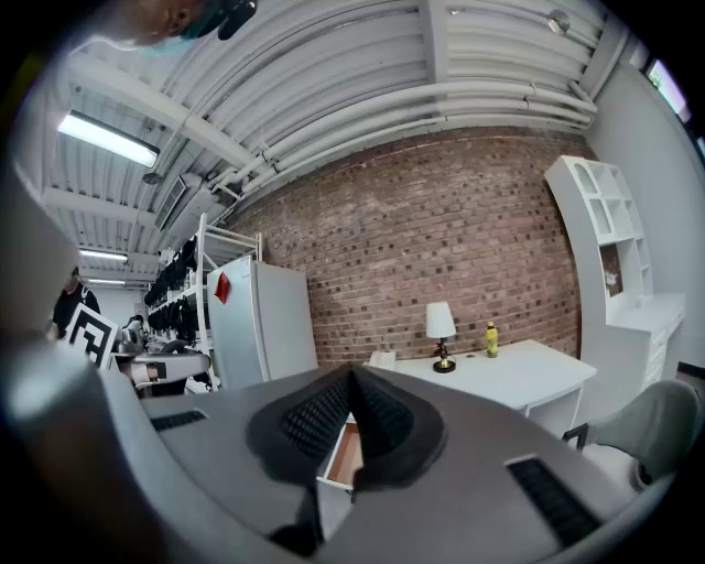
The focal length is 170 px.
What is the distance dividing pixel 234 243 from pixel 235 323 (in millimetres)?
881

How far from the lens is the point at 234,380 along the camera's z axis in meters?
0.808

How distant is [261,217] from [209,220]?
101.1cm

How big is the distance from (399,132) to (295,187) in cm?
114.8

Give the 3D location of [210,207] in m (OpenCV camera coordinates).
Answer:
(-1.806, -0.930, 1.582)

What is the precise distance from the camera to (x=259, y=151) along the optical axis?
1.392m

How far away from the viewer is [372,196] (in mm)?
1243

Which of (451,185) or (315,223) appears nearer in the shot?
(451,185)

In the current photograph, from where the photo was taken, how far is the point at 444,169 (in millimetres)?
1077

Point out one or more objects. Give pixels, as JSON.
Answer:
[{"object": "open drawer", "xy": [343, 452]}]

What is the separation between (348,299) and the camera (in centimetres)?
124.5

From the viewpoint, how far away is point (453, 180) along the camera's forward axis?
3.456 feet

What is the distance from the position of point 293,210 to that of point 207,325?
1.268 m

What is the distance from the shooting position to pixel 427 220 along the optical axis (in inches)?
43.26

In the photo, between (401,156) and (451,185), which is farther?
(401,156)

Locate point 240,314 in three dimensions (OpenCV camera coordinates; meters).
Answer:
(-0.621, 0.177, 0.786)

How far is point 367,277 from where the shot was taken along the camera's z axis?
1211 mm

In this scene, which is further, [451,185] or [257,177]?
[257,177]
